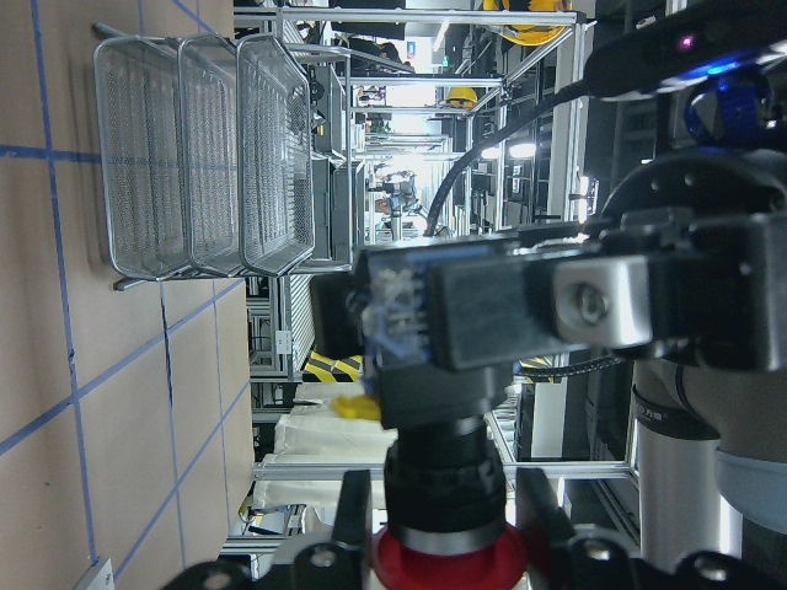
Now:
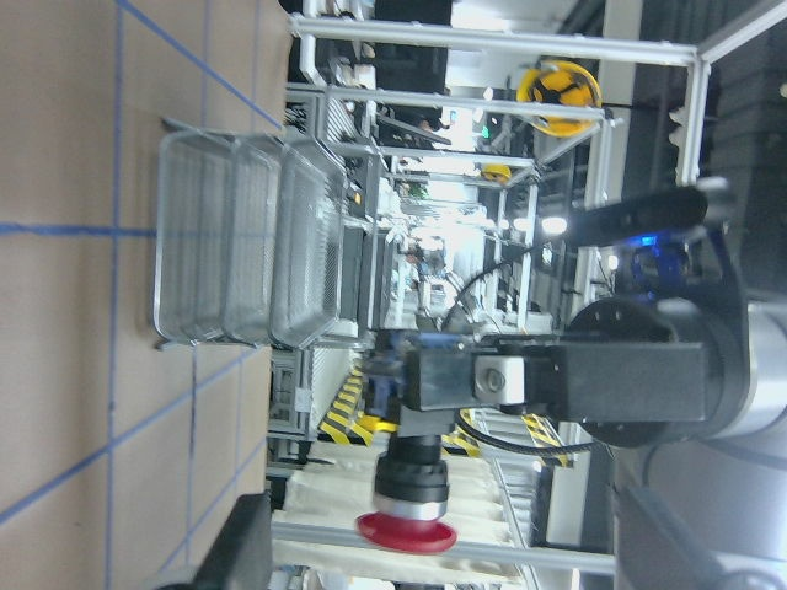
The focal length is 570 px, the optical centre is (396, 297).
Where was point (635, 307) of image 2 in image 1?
moved
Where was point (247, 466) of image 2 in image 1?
[233, 409]
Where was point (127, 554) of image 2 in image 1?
[111, 509]
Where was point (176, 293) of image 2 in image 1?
[132, 226]
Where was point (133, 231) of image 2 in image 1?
[72, 155]
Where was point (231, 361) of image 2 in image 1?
[203, 303]
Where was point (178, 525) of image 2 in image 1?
[165, 475]
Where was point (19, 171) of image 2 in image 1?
out of view
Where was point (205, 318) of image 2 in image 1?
[169, 254]
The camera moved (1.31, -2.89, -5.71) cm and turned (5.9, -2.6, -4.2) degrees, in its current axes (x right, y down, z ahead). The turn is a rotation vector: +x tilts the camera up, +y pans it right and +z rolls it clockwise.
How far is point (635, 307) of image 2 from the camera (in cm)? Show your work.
In image 1: it moved, so can't triangulate
Estimated depth ≈ 25.3 cm
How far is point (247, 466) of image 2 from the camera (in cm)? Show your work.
In image 1: (233, 409)
Lens distortion: small
Without the rotation = (233, 409) rotated by (-5.9, 2.6, 4.2) degrees = (247, 458)
Parallax in y = 458 − 466 = -8 px, too small to triangulate
Estimated depth ≈ 125.1 cm
